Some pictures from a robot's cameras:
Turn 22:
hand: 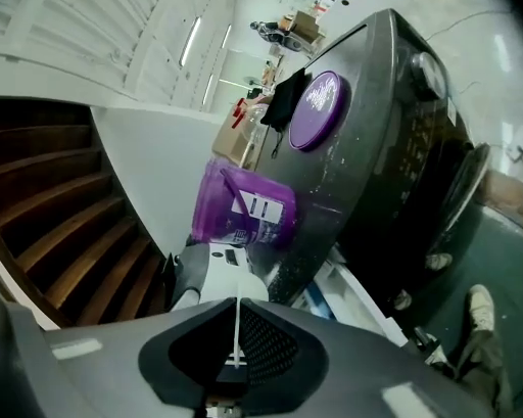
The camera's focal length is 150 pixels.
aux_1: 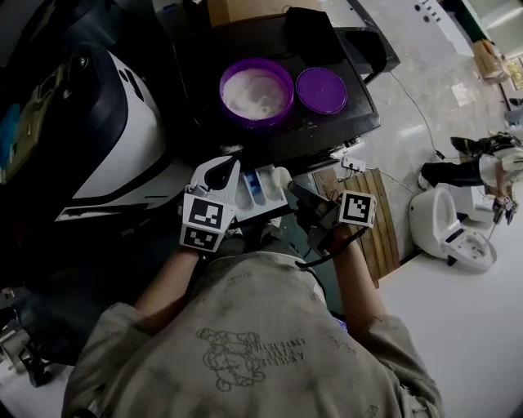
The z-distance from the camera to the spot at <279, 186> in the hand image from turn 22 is twenty-eight centimetres.
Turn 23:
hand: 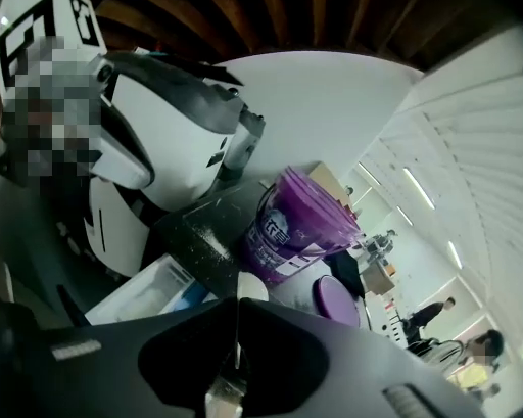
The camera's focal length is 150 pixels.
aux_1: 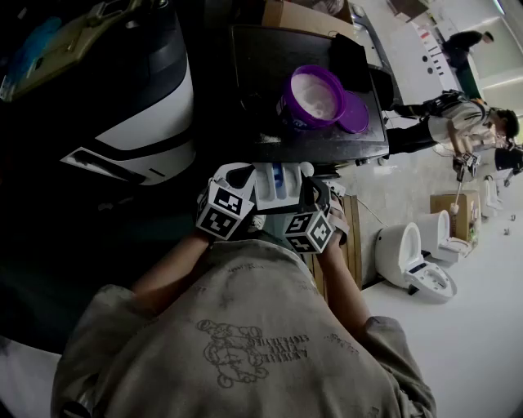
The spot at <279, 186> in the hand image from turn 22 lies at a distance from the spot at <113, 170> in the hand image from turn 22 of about one hundred seventy-three centimetres.
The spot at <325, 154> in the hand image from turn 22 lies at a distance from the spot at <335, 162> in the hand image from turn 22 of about three centimetres.
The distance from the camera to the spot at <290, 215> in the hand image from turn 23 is twenty-one centimetres.
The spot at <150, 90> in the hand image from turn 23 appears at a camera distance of twenty-five centimetres.
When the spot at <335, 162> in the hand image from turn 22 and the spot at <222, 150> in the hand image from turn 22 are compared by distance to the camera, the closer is the spot at <335, 162> in the hand image from turn 22.
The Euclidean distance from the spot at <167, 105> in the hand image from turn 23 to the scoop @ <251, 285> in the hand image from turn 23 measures forty centimetres.
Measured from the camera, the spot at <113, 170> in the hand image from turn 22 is one hundred eleven centimetres away.
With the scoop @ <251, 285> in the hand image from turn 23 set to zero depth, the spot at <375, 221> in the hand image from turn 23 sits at four hundred seventy-one centimetres.
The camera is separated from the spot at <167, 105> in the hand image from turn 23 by twenty-eight centimetres.
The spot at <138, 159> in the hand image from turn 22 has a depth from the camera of one hundred twenty-one centimetres.
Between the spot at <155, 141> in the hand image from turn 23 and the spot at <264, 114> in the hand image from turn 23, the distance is one hundred twenty-nine centimetres.
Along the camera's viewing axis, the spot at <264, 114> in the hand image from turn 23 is one hundred thirty-six centimetres out.
